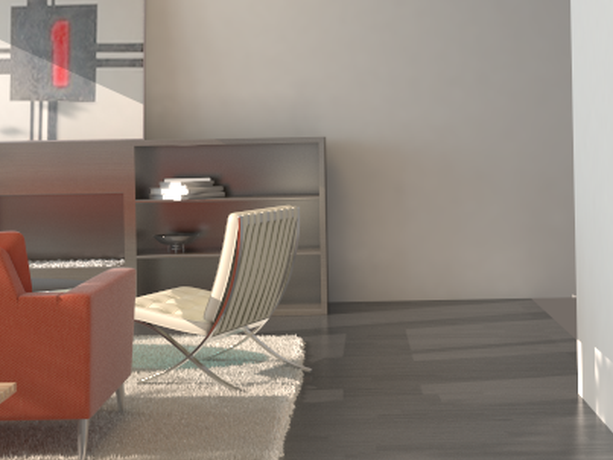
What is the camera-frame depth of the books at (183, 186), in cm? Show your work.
Opposite edges: (163, 185), (209, 187)
True size parallel to the image plane ≈ 30.9 cm
Size in pixels = √((209 - 163)² + (187 - 185)²) = 46 px
Focal length ≈ 1350 px
Distance from the camera = focal length · true size / size in pixels = 1350 · 30.9 / 46 = 906.8 cm
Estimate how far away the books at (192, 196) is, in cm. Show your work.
Opposite edges: (149, 197), (226, 193)
True size parallel to the image plane ≈ 51.2 cm
Size in pixels = √((226 - 149)² + (197 - 193)²) = 77 px
Distance from the camera = focal length · true size / size in pixels = 1350 · 51.2 / 77 = 897.7 cm
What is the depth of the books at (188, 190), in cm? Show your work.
Opposite edges: (150, 191), (226, 191)
True size parallel to the image plane ≈ 50.4 cm
Size in pixels = 226 - 150 = 76 px
Distance from the camera = focal length · true size / size in pixels = 1350 · 50.4 / 76 = 895.3 cm
